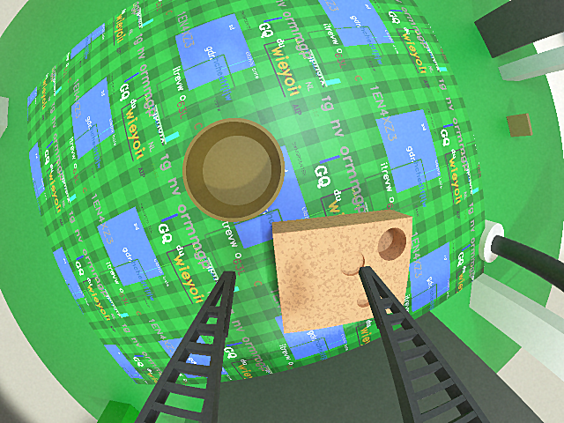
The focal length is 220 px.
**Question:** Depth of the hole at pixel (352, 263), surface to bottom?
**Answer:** 0.5 cm

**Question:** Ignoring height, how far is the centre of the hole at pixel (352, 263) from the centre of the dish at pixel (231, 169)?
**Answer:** 18.1 cm

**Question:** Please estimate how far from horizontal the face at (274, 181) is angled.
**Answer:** 72°

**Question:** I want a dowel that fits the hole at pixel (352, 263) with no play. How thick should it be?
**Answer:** 3.3 cm

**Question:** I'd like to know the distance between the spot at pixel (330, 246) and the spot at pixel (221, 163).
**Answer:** 17.4 cm

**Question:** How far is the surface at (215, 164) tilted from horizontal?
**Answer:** 0°

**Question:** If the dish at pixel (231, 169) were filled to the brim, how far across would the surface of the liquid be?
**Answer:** 11.5 cm

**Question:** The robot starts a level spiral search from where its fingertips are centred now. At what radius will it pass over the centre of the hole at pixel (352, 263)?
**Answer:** 10.4 cm

